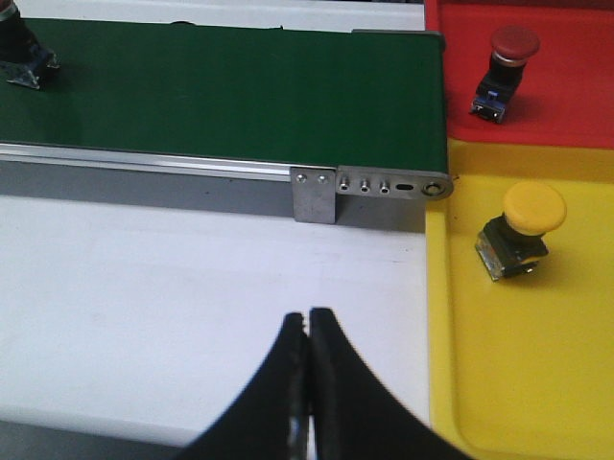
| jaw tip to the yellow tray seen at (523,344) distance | 10.2 inches. |
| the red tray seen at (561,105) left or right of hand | Right. |
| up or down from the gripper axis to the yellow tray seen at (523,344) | Down. |
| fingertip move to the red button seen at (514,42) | Right 6.4 inches / up 2.7 inches / forward 12.2 inches. |
